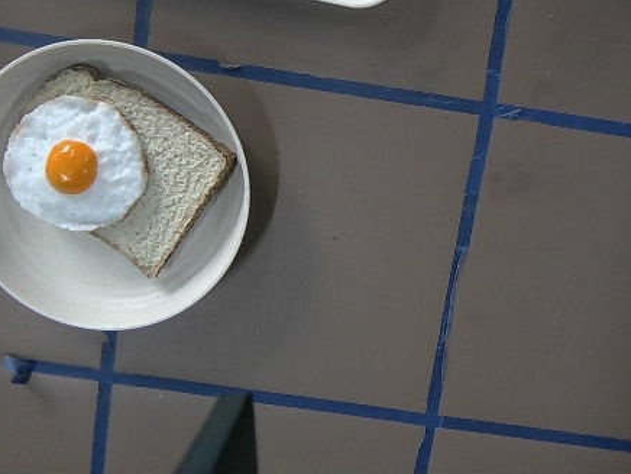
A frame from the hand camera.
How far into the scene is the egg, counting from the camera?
44.1 cm.
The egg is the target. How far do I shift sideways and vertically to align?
Left: 22.8 cm, then up: 1.9 cm.
